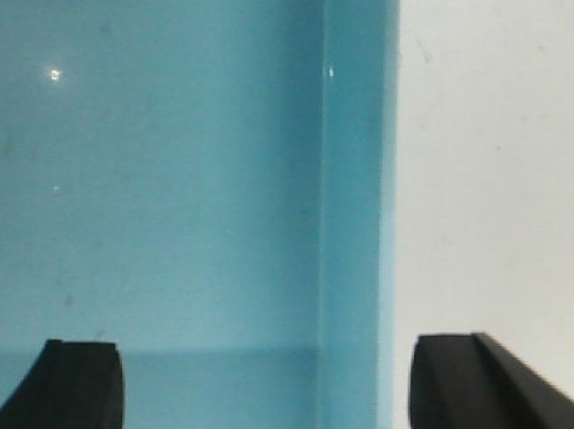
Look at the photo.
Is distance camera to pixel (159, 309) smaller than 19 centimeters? no
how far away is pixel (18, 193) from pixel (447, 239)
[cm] roughly 18 centimeters
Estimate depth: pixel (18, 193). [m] About 0.26 meters.
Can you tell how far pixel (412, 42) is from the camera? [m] Looks like 0.28 meters.
